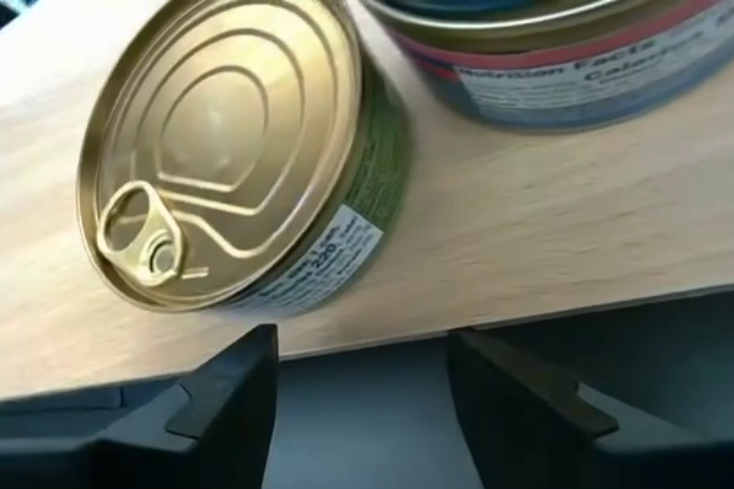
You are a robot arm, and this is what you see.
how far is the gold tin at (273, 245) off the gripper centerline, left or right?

0.021m left

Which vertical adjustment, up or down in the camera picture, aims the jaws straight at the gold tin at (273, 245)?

up

